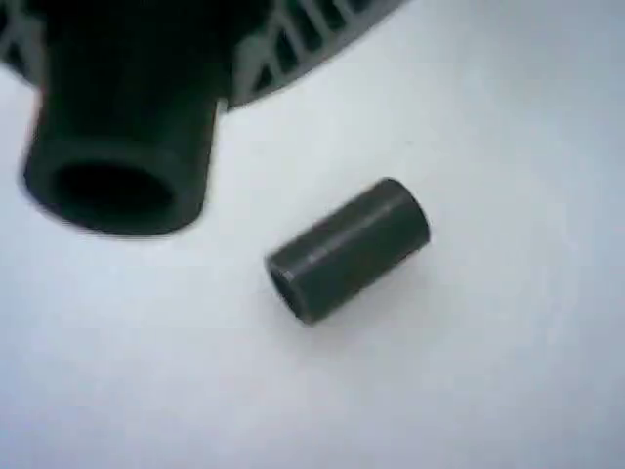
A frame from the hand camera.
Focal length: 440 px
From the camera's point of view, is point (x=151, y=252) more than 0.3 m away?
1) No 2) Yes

1) No

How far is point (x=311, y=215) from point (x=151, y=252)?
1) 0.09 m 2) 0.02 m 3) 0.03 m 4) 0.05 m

1) 0.09 m

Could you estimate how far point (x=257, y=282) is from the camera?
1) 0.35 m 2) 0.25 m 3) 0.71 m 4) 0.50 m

2) 0.25 m

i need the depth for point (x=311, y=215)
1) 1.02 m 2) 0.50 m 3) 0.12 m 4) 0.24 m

4) 0.24 m

